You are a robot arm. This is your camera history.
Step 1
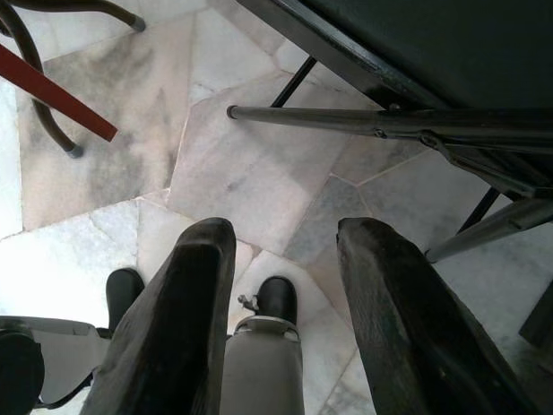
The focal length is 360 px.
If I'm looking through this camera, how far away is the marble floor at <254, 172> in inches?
26.2 inches.
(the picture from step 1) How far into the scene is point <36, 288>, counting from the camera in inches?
26.3 inches.
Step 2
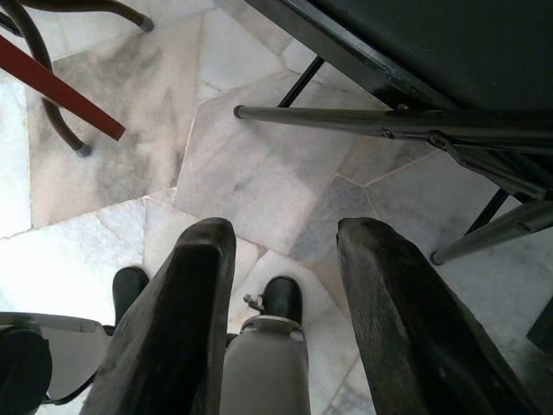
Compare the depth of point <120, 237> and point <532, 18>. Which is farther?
Point <120, 237>.
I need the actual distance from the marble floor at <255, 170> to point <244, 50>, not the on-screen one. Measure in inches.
9.2 inches.
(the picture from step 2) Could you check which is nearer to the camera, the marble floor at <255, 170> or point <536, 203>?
Point <536, 203>.
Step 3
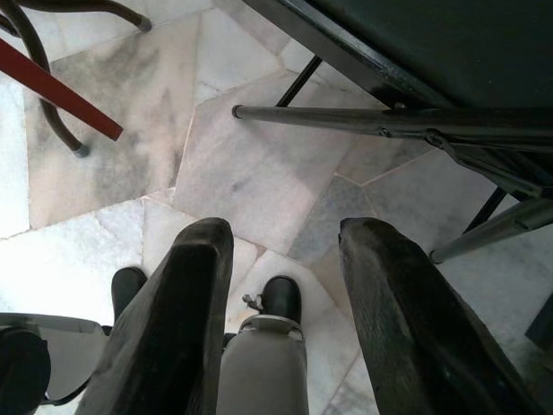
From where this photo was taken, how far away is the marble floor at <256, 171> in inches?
26.2 inches.
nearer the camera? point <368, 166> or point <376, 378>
Point <376, 378>.
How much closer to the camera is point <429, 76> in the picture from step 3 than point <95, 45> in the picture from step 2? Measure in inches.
18.6 inches.
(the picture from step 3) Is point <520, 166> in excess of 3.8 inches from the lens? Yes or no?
Yes.
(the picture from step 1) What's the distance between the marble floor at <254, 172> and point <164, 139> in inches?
7.2 inches.
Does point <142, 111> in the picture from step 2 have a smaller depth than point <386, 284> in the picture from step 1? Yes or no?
No.
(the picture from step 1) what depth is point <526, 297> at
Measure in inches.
24.5 inches.
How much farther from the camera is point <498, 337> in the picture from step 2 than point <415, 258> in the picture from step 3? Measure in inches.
21.4 inches.
